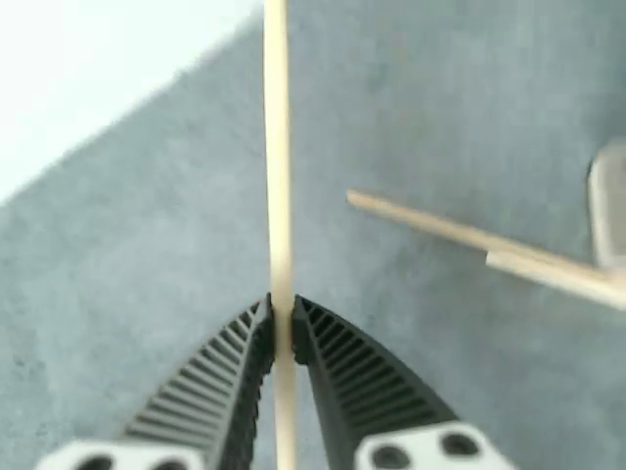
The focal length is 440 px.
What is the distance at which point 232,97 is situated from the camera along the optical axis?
1.007 ft

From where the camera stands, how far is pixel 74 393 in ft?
0.982

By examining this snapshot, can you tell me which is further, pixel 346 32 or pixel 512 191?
pixel 346 32

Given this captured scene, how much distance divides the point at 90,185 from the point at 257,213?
0.133 metres

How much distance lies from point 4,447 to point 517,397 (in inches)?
13.27

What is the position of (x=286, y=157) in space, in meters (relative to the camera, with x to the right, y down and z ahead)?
(-0.007, -0.021, 0.117)

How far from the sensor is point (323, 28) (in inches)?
11.69

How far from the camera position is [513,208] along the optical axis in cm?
25.1

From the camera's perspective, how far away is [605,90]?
248 millimetres

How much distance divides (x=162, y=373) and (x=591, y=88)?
309 mm

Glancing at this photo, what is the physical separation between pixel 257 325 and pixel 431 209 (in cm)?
17.6

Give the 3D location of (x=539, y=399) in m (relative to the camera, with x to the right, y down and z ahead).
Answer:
(0.120, 0.086, 0.233)

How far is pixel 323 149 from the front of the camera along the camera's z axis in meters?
0.285

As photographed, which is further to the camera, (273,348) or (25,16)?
(25,16)

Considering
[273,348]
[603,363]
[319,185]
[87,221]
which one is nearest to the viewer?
[273,348]

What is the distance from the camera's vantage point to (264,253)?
28.3 cm

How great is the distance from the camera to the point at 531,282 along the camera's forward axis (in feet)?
0.798
